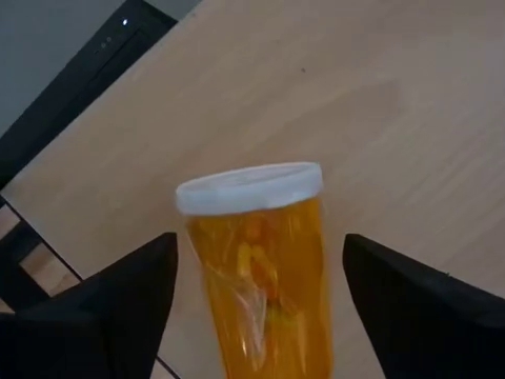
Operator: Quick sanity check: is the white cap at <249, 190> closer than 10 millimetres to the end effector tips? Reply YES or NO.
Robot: NO
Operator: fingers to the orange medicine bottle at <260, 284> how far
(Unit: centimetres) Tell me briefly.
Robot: The orange medicine bottle at <260, 284> is located 1 centimetre from the end effector's fingertips.
